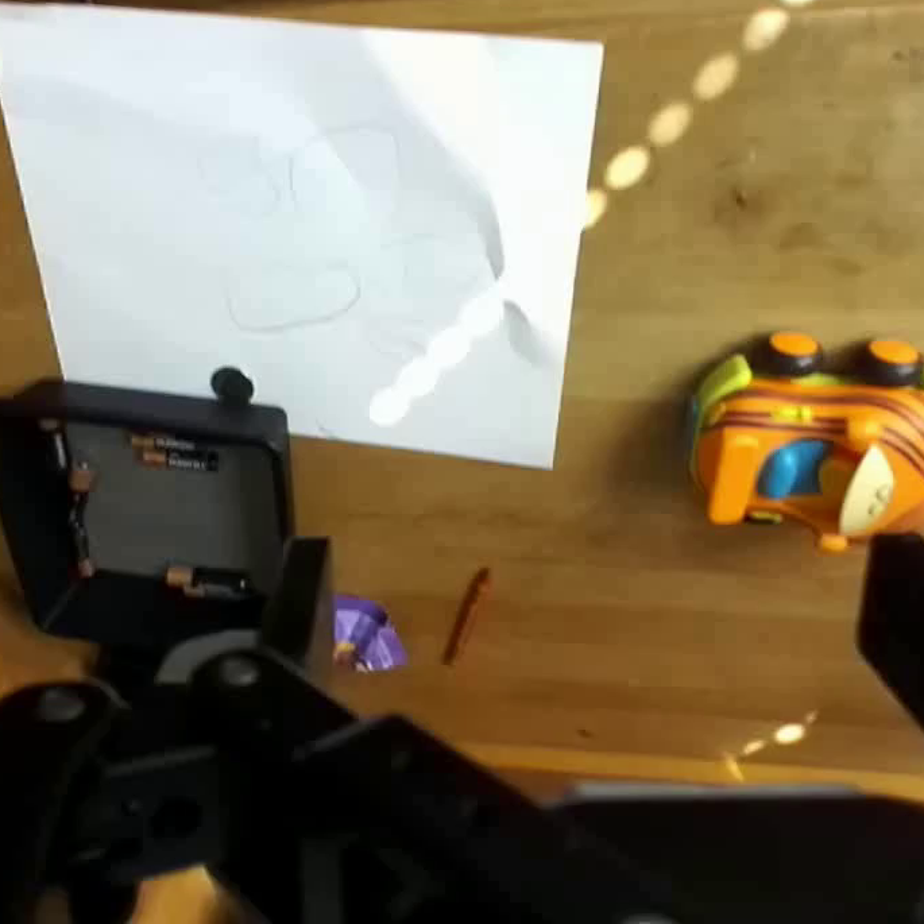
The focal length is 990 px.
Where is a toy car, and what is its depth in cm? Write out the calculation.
Position in the image: (828, 449)
Edge pixels: (817, 543), (831, 372)
Span in pixels = sqrt((831 - 817)^2 + (543 - 372)^2) = 172 px
Real span ≈ 8.1 cm
Depth = focal length * real span / span in pixels = 990 * 8.1 / 172 = 46.6 cm
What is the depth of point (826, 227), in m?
0.437
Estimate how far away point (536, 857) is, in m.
0.078
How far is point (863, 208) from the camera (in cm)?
42.9
